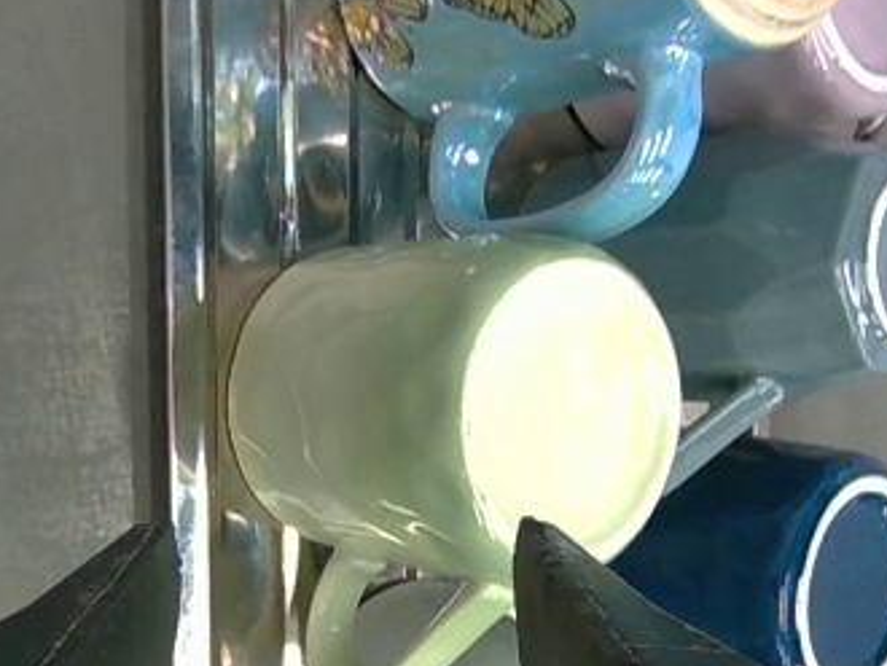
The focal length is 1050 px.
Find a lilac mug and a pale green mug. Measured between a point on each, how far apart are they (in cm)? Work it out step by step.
Lilac mug: pixel (834, 84), depth ≈ 29.7 cm
Pale green mug: pixel (439, 393), depth ≈ 22.0 cm
Offset in the image plane ≈ 15.0 cm
Depth offset = 29.7 - 22.0 = 7.7 cm
Distance = √(offset in the image plane² + depth offset²) = √(15.0² + 7.7²) = 16.9 cm
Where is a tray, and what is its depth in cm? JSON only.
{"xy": [297, 159], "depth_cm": 29.5}
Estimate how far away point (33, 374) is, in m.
0.258
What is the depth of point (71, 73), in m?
0.259
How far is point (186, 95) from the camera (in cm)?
26.8
